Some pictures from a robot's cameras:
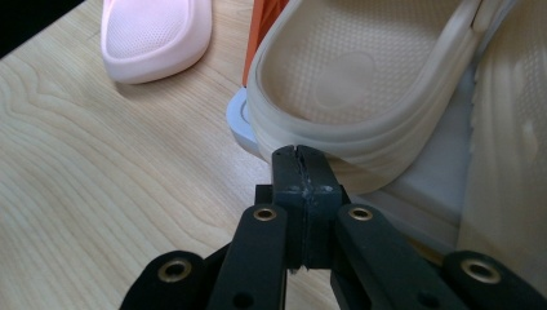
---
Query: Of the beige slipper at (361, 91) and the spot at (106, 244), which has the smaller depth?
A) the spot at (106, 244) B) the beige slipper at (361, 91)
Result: B)
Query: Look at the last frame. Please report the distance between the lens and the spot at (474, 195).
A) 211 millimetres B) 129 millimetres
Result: B)
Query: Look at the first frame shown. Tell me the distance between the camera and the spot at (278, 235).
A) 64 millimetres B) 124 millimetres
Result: A)
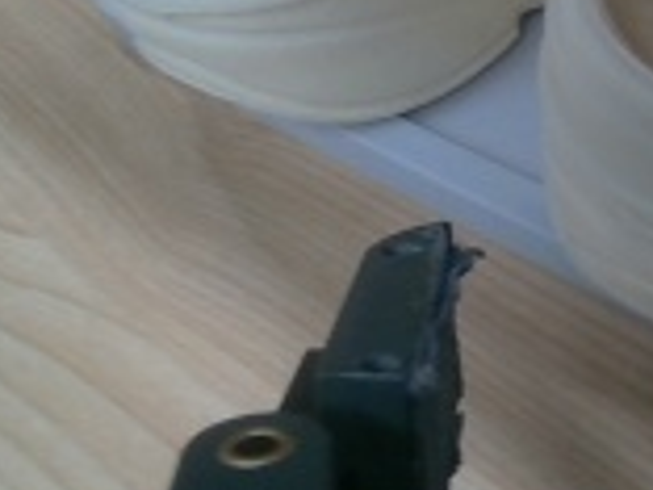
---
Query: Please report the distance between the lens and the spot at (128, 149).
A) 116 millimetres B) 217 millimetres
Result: B)
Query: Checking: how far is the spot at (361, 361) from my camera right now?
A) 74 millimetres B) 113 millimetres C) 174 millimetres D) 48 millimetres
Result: A)
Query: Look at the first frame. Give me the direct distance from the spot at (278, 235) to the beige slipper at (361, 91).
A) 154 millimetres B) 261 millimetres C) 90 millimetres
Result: C)
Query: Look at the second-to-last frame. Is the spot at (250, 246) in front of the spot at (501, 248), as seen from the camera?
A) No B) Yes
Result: B)
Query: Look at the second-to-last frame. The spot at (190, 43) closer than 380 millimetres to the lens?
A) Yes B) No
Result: A)
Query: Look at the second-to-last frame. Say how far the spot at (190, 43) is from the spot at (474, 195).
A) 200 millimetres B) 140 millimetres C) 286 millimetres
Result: A)
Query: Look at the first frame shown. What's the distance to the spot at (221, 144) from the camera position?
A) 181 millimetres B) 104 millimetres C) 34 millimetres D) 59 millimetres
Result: A)
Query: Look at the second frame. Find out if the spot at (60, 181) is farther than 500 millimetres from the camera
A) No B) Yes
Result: A)
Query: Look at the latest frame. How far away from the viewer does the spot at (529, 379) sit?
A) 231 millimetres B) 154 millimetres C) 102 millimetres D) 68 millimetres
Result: B)
